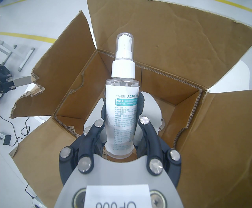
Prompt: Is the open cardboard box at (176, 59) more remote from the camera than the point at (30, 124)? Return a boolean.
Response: false

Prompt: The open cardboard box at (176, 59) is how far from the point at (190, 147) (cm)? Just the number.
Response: 16.5

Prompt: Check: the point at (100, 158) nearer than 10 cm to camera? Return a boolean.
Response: true

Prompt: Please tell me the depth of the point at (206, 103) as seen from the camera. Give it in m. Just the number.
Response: 0.175

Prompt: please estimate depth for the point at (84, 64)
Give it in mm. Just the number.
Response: 265

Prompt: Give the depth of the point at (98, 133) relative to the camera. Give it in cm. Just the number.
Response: 8.2

